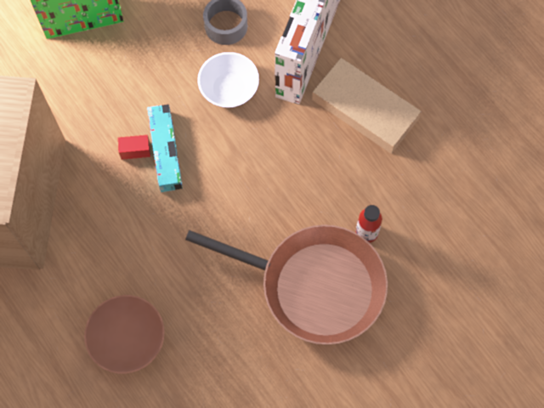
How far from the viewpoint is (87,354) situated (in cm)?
199.7

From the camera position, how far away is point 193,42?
2232 millimetres

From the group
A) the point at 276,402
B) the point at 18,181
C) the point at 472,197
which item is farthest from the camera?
the point at 472,197

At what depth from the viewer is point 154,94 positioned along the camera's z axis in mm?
2189

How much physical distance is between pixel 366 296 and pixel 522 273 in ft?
1.030

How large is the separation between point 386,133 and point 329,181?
5.97 inches

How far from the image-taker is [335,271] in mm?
2047

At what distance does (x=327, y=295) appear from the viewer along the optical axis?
6.663ft

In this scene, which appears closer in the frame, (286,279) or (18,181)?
(18,181)

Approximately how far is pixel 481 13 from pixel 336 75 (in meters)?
0.367

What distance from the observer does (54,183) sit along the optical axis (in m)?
2.094

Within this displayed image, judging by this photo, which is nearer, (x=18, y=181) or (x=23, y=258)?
(x=18, y=181)

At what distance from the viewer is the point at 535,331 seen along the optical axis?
2.007 meters

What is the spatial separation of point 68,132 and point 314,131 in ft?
1.688

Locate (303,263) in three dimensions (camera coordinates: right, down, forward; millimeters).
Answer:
(63, 119, 2053)

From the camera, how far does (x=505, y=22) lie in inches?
88.33

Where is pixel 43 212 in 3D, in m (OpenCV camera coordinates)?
(-0.448, 0.018, 2.026)

